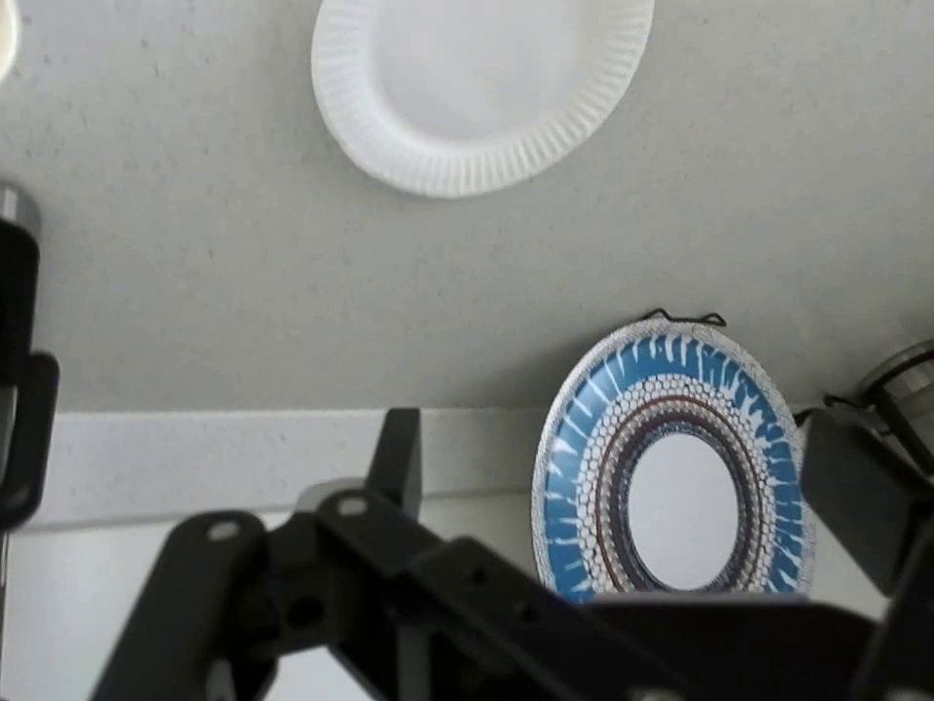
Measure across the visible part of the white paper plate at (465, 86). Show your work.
Actual size ≈ 21.6 cm
Opposite edges: (316, 98), (621, 98)
Size in the image = 621 - 316 = 305 px
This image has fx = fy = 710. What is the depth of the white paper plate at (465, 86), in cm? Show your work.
Distance = focal length * actual size / size in the image = 710 * 21.6 / 305 = 50.3 cm
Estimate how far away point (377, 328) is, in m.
0.665
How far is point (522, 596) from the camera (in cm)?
8.7
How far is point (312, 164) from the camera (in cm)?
49.6
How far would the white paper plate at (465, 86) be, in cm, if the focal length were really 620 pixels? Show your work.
Distance = focal length * actual size / size in the image = 620 * 21.6 / 305 = 43.9 cm
